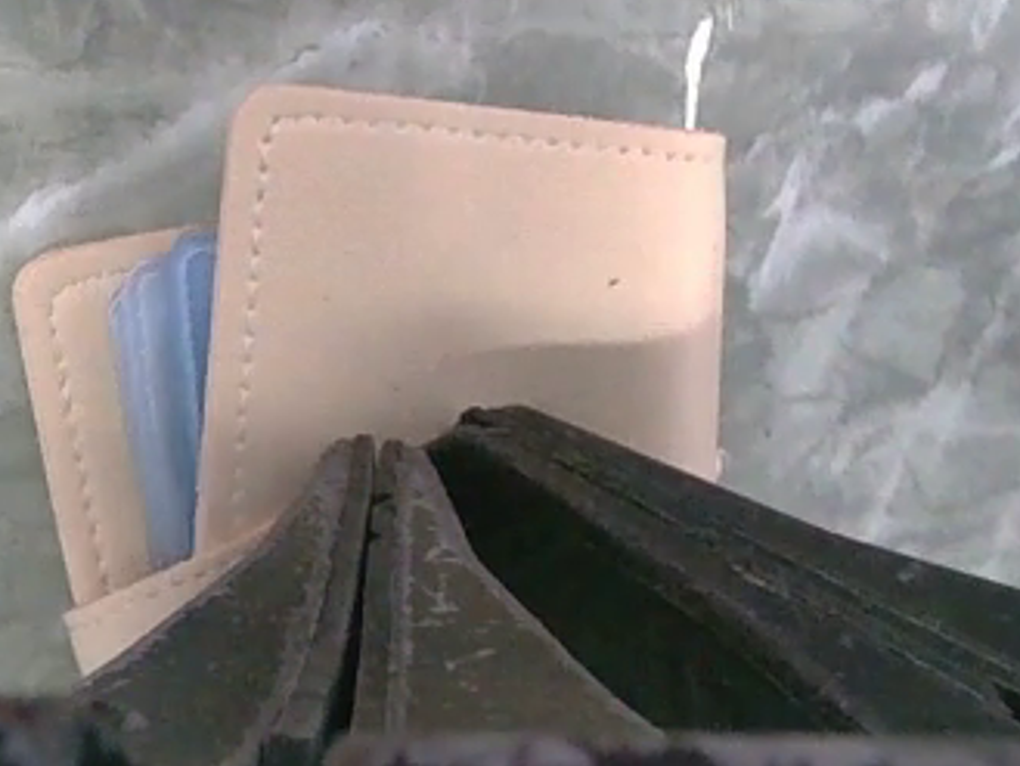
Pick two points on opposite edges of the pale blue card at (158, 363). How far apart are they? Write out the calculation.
Real size ~ 3.6 cm
Edge pixels: (148, 559), (164, 252)
Size in the image = sqrt((164 - 148)**2 + (559 - 252)**2) = 307 px
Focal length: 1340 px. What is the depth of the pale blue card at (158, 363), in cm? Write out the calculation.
Distance from the camera = focal length * real size / size in the image = 1340 * 3.6 / 307 = 15.7 cm
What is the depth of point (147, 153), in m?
0.151
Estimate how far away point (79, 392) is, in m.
0.152
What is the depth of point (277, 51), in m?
0.155
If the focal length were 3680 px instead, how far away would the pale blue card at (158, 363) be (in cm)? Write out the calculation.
Distance from the camera = focal length * real size / size in the image = 3680 * 3.6 / 307 = 43.2 cm
